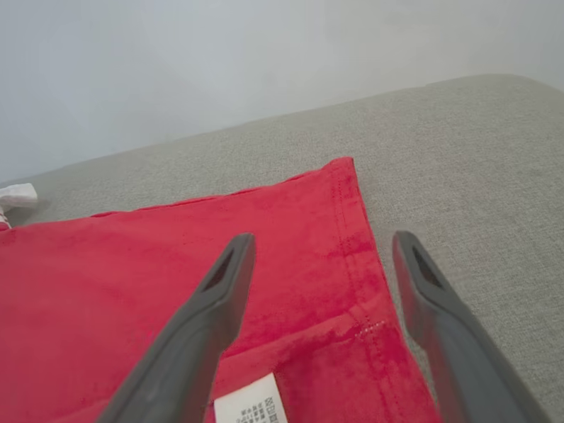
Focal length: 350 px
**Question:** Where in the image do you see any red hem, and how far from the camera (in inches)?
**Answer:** (x=364, y=284), 6.5 inches

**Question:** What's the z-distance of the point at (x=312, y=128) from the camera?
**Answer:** 12.3 inches.

